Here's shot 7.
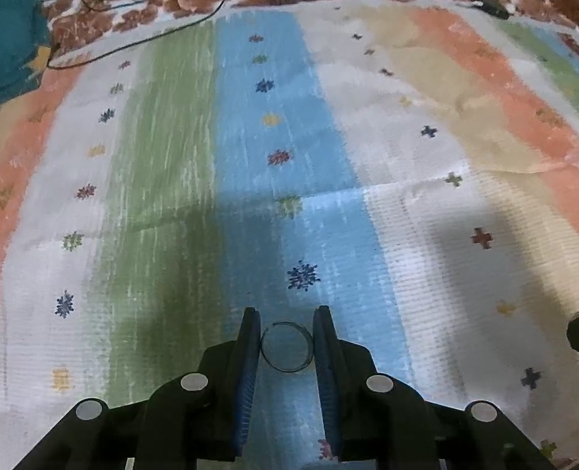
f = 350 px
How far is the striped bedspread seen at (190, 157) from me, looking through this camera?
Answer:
I'd say 302 mm.
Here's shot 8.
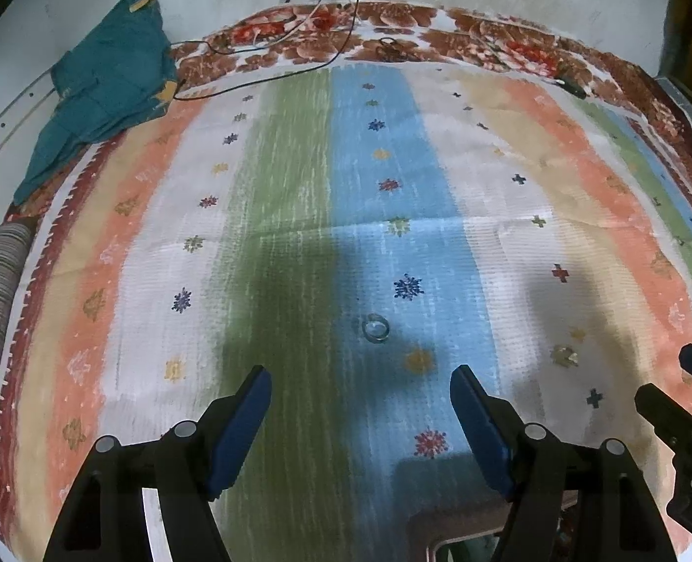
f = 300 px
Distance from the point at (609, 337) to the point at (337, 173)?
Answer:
It comes to 307 mm.
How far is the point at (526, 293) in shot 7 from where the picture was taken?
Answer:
213 mm.
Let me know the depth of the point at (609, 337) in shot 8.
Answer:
Estimated at 188 mm.
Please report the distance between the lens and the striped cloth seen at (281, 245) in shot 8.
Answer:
255 mm, roughly.
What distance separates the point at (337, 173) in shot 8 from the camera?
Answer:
The camera is 298 mm from the point at (337, 173) in shot 8.
